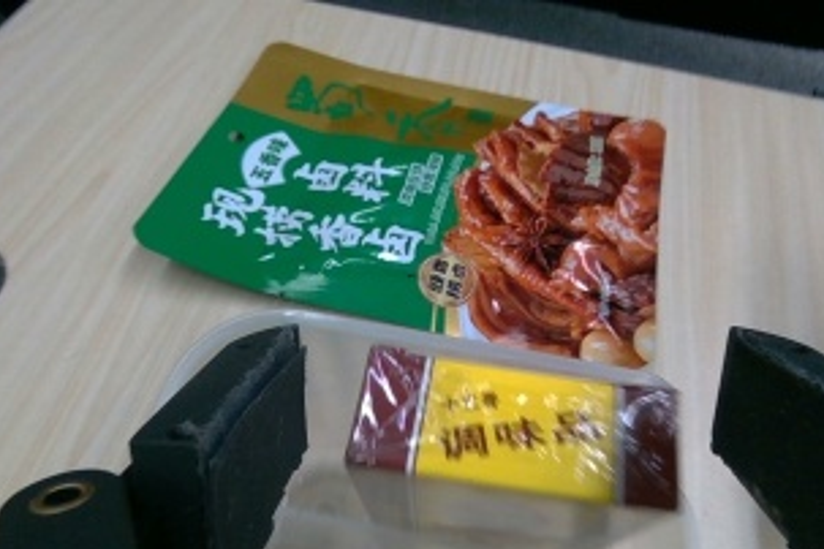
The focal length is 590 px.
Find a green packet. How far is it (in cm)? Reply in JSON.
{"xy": [401, 199], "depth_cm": 28.1}
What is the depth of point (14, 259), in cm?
26.4
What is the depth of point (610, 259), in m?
0.274
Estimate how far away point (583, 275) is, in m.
0.266
